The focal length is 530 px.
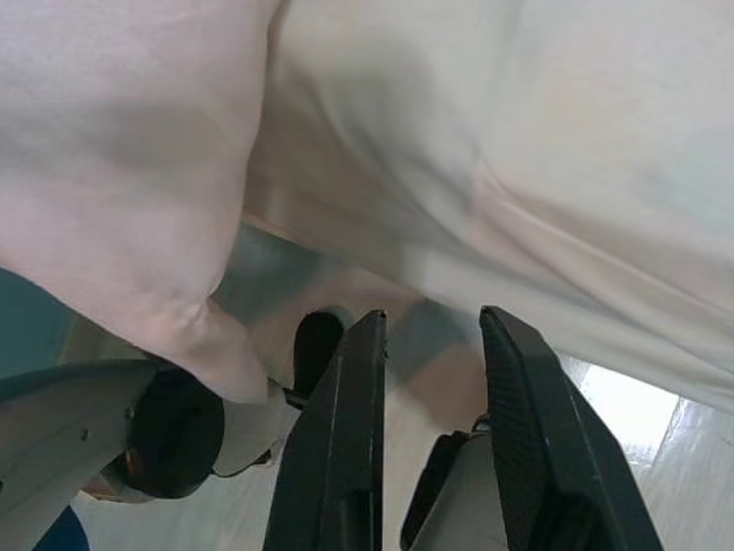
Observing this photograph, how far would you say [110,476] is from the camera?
0.325 meters

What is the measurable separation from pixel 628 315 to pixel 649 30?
10.0cm

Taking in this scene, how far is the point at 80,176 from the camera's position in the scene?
0.117m

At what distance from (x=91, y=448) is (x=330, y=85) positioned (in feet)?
0.786

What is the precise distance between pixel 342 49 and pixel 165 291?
0.098 m

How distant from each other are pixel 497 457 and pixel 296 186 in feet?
0.562

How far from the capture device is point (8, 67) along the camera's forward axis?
0.105 meters

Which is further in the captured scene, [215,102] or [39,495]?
[39,495]

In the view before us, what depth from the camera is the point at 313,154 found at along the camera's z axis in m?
0.209

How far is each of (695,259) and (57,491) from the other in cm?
30.2

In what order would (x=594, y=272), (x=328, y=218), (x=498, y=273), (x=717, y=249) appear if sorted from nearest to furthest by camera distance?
(x=717, y=249) < (x=594, y=272) < (x=498, y=273) < (x=328, y=218)

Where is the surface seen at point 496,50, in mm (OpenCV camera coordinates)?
(42, -73, 166)

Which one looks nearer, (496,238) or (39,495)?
(496,238)

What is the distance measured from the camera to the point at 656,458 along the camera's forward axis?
0.608 meters

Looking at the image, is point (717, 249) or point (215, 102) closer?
point (215, 102)

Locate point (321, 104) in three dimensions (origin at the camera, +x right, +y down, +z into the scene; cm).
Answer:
(-1.6, -6.1, 18.5)

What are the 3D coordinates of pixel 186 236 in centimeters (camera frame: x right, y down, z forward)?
(-4.6, -1.0, 13.6)

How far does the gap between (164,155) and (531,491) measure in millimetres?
105

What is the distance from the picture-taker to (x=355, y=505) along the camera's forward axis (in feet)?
0.226

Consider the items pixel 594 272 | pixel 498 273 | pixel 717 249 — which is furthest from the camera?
pixel 498 273

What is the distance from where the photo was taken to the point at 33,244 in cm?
12.5

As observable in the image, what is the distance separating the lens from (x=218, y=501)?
759mm

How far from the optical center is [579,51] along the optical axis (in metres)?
0.160
